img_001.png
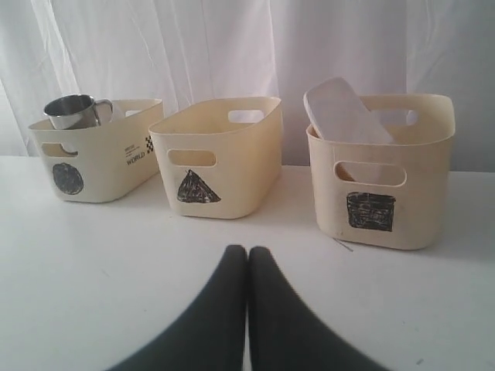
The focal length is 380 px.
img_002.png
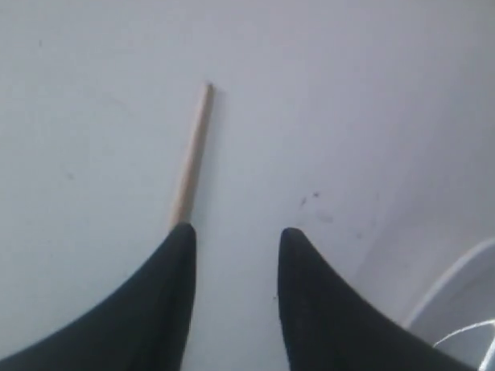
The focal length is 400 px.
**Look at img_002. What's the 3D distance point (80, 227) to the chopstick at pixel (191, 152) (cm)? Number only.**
6.8

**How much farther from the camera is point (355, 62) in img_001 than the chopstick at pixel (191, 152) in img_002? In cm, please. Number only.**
49.3

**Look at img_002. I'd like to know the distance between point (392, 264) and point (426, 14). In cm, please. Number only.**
14.5

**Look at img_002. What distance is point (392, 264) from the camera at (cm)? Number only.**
21.9

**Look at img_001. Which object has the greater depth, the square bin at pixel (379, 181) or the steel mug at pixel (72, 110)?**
steel mug

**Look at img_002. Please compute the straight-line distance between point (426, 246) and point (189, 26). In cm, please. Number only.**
17.8

